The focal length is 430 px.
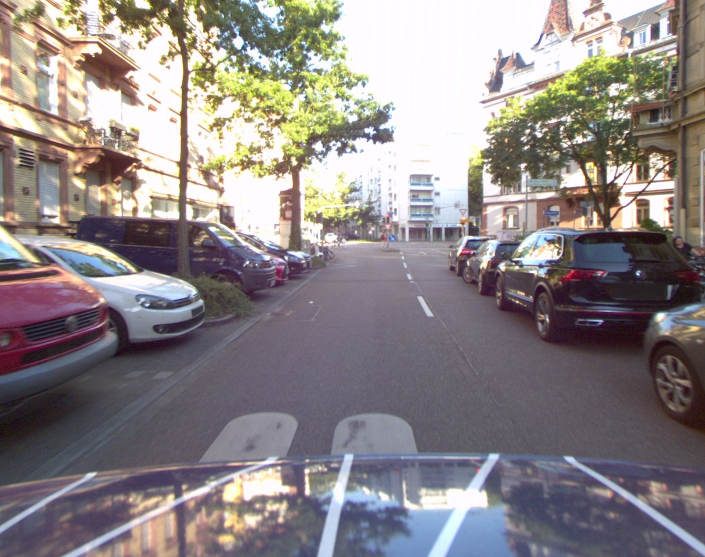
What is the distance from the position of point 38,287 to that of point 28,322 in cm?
70

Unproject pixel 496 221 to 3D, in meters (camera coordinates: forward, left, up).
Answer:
(49.15, -16.60, 6.73)

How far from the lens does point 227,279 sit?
1021 cm

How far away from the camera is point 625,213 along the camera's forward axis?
3758cm

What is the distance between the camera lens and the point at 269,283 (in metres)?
10.6

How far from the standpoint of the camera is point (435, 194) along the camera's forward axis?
76645 mm

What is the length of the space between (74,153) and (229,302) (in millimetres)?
11091

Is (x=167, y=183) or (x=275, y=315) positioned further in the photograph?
(x=167, y=183)

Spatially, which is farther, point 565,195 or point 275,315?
point 565,195

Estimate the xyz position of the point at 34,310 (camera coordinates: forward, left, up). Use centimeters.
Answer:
(334, 246, -23)

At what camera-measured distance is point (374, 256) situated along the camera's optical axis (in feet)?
103

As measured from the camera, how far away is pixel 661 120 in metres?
13.3

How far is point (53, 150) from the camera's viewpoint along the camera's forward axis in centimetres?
1395

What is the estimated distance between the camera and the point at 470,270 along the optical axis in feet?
44.5

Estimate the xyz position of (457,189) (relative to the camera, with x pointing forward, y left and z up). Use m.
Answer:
(78.47, -19.52, 16.77)

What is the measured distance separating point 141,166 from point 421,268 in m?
13.9

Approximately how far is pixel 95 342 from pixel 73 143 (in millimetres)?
14449

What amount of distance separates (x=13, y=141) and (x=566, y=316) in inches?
599

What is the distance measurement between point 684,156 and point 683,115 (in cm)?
124

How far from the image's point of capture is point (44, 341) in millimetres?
3172

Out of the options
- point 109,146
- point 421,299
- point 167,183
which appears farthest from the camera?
point 167,183

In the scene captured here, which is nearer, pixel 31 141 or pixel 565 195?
pixel 31 141

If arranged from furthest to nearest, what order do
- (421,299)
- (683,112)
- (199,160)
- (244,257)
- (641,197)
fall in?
(641,197) > (199,160) > (683,112) > (421,299) > (244,257)
